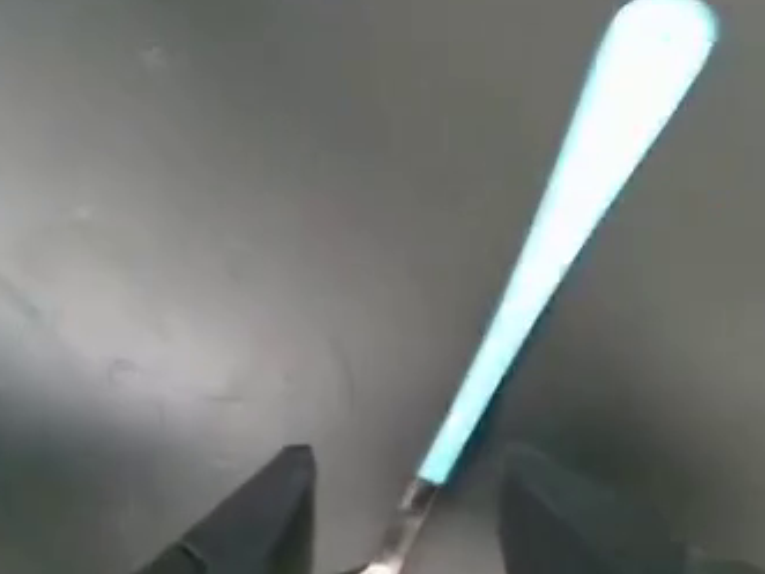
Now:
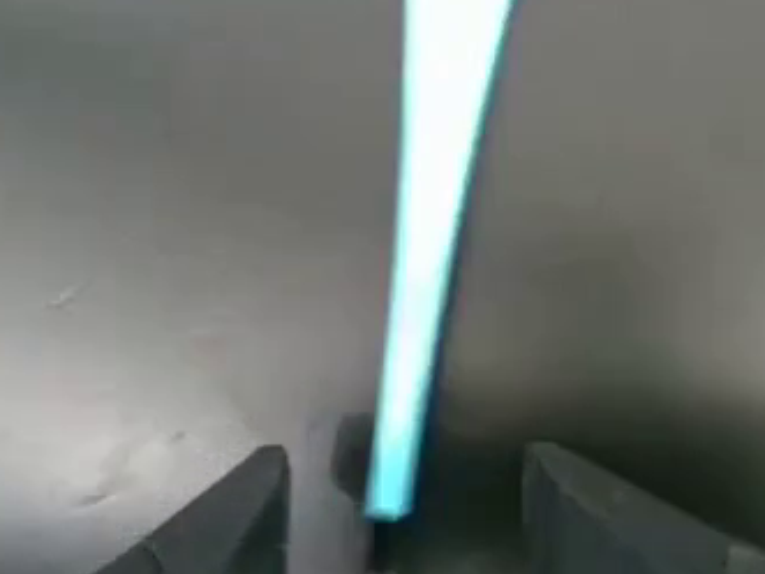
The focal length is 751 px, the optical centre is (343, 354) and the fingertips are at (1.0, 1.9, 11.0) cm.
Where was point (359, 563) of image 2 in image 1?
[396, 504]
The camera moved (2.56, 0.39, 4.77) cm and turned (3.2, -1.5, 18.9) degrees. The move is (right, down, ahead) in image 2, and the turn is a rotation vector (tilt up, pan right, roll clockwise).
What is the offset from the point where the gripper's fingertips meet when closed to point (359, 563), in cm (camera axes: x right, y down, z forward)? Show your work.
In image 1: (396, 504)
Lens distortion: small
Without the rotation = (396, 504) rotated by (-3.2, 1.5, -18.9) degrees = (470, 519)
Parallax in x = 470 − 359 = 111 px
Pixels from centre = 470 − 343 = 127 px
Depth = (focal length × move right − pixels from centre × move ahead) ÷ parallax = (751 × 2.56 − 127 × 4.77) ÷ 111 = (1922.56 − 605.79) ÷ 111 = 1316.77 ÷ 111 = 11.9 cm
Right of the camera = (x − centre x) × depth ÷ focal length = (359 − 343) × 11.9 ÷ 751 = 0.3 cm
Down from the camera = (y − centre y) × depth ÷ focal length = (563 − 354) × 11.9 ÷ 751 = 3.3 cm
Offset = (right, down, depth) − fingertips = (0.3, 3.3, 11.9) − (1.0, 1.9, 11.0) = (-0.7, 1.4, 0.9) cm
Between the fingers? maybe
